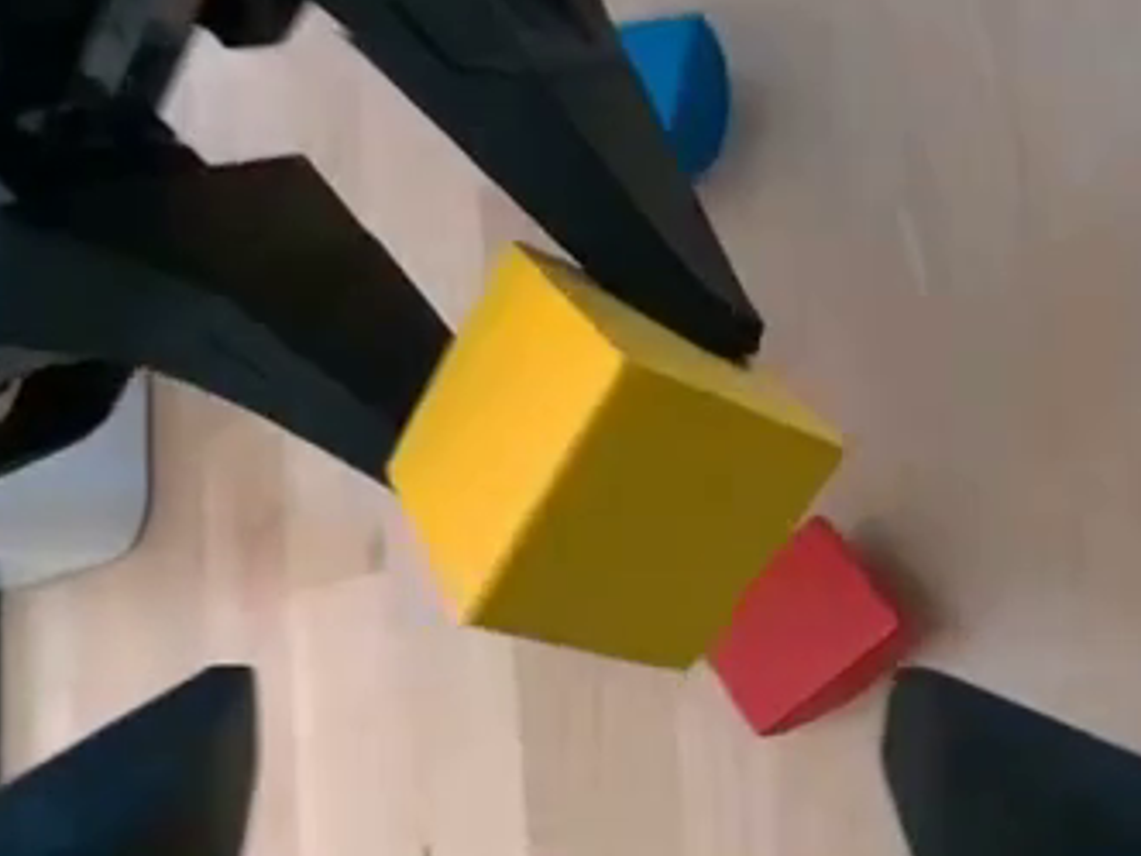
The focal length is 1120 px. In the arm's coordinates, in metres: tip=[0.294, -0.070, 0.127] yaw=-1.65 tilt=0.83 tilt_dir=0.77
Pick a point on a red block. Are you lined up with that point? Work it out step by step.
Red block: pixel (812, 644)
Where the gripper would land if lowered straight down: (983, 728)
Error right in the picture ≈ -0.026 m
Error up in the picture ≈ 0.016 m
Picture right, in the arm's axes = (cos(yaw), sin(yaw)) = (cos(-1.65), sin(-1.65)) = (-0.079, -0.997)
Picture up, in the arm's axes = (-sin(yaw), cos(yaw)) = (0.997, -0.079)
Move = error right × picture right + error up × picture up = -0.026 × (-0.079, -0.997) + 0.016 × (0.997, -0.079) = (0.018, 0.025) m
Target = tip + move = (0.294, -0.070) + (0.018, 0.025) = (0.312, -0.045) m
Distance to move = √(0.018² + 0.025²) = 0.031 m
Lined up (within 0.02 m)? 0.031 ≥ 0.02, so no
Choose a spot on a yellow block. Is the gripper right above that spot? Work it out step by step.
Yellow block: pixel (613, 465)
Where the gripper would land if lowered straight down: (983, 728)
Error right in the picture ≈ 0.011 m, ignoring height (the point only appears left of the landing spot because of the viewpoint)
Error up in the picture ≈ 0.024 m
Picture right, in the arm's axes = (cos(yaw), sin(yaw)) = (cos(-1.65), sin(-1.65)) = (-0.079, -0.997)
Picture up, in the arm's axes = (-sin(yaw), cos(yaw)) = (0.997, -0.079)
Move = error right × picture right + error up × picture up = 0.011 × (-0.079, -0.997) + 0.024 × (0.997, -0.079) = (0.023, -0.013) m
Target = tip + move = (0.294, -0.070) + (0.023, -0.013) = (0.317, -0.083) m
Distance to move = √(0.023² + (-0.013)²) = 0.026 m
Lined up (within 0.02 m)? 0.026 ≥ 0.02, so no
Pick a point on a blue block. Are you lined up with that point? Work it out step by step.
Blue block: pixel (675, 49)
Where the gripper would land if lowered straight down: (983, 728)
Error right in the picture ≈ -0.050 m
Error up in the picture ≈ 0.154 m
Picture right, in the arm's axes = (cos(yaw), sin(yaw)) = (cos(-1.65), sin(-1.65)) = (-0.079, -0.997)
Picture up, in the arm's axes = (-sin(yaw), cos(yaw)) = (0.997, -0.079)
Move = error right × picture right + error up × picture up = -0.050 × (-0.079, -0.997) + 0.154 × (0.997, -0.079) = (0.157, 0.038) m
Target = tip + move = (0.294, -0.070) + (0.157, 0.038) = (0.451, -0.032) m
Distance to move = √(0.157² + 0.038²) = 0.162 m
Lined up (within 0.02 m)? 0.162 ≥ 0.02, so no
